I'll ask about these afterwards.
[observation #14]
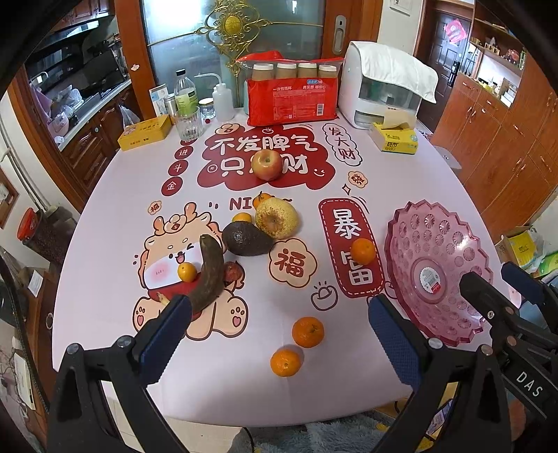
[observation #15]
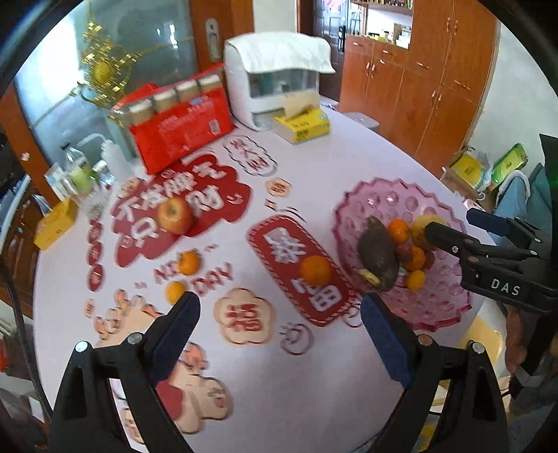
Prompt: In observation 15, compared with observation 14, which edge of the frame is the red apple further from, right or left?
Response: Right

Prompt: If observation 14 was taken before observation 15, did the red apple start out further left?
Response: No

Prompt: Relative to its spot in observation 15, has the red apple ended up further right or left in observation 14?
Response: Right

